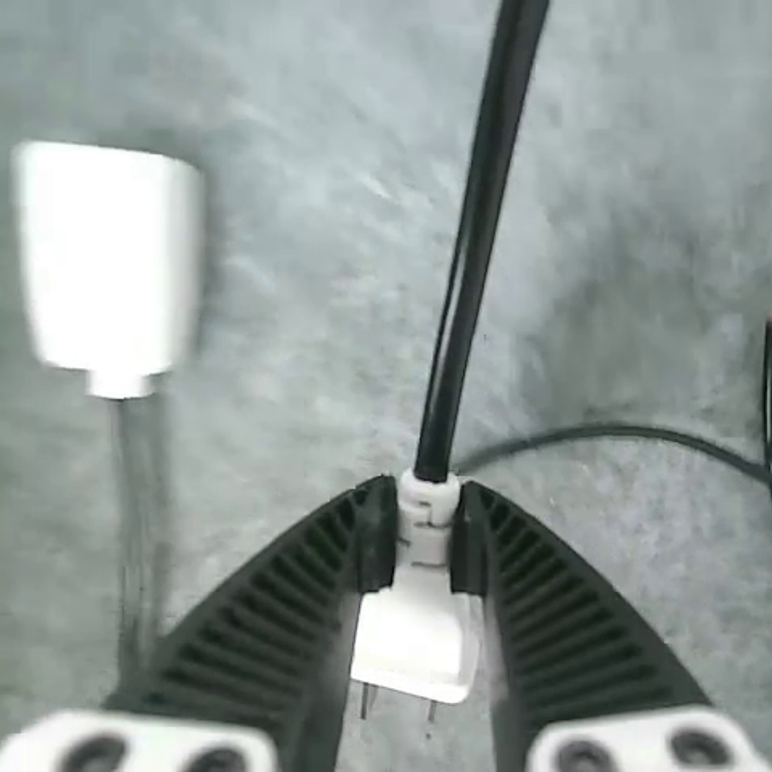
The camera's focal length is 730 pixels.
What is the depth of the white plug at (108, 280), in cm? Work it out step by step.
Actual span ≈ 6.1 cm
Edge pixels: (108, 148), (108, 398)
Span in the image = 398 - 148 = 250 px
Distance from the camera = focal length · actual span / span in the image = 730 · 6.1 / 250 = 17.8 cm
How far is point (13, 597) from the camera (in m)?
0.208
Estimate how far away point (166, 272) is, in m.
0.177
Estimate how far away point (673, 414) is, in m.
0.191
